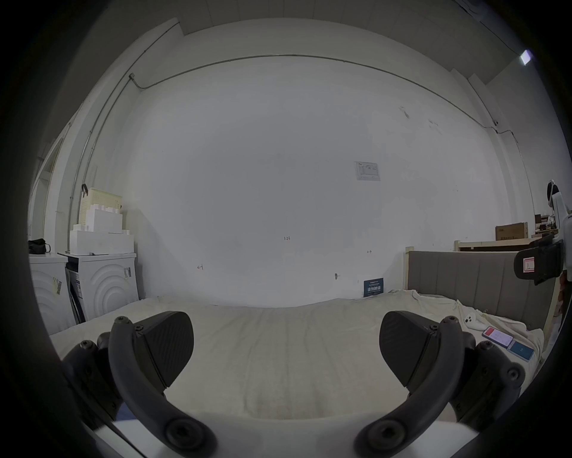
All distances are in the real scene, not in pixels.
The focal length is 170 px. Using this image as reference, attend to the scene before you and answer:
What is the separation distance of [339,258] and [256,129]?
3.920ft

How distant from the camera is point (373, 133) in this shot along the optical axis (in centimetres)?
125.3

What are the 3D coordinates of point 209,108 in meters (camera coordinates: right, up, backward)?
(-0.723, 1.140, -1.212)

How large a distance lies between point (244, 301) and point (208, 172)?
3.288 ft

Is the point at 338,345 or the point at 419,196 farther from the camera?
the point at 419,196

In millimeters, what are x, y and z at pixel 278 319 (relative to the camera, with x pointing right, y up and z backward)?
(-41, -492, -842)

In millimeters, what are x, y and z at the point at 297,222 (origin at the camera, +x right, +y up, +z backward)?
(76, 49, -1165)

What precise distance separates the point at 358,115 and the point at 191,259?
1912mm

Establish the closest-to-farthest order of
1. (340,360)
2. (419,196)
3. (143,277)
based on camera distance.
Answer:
(340,360)
(143,277)
(419,196)

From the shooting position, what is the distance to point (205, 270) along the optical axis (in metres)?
1.119

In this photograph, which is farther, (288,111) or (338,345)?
(288,111)

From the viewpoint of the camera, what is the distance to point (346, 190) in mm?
1196

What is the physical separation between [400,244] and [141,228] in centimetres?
222.2

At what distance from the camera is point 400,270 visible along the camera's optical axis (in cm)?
115.3

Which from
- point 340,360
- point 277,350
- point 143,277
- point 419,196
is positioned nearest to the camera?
point 340,360

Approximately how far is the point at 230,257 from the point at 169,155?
1.072 metres

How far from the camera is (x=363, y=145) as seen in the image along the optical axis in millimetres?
1236

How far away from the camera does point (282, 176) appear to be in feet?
3.897

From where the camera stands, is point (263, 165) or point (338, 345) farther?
point (263, 165)

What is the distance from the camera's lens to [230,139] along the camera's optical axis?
119.7 cm

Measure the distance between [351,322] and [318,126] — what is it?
1.422 metres

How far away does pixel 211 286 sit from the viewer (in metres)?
1.108

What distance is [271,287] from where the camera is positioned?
1.119 metres
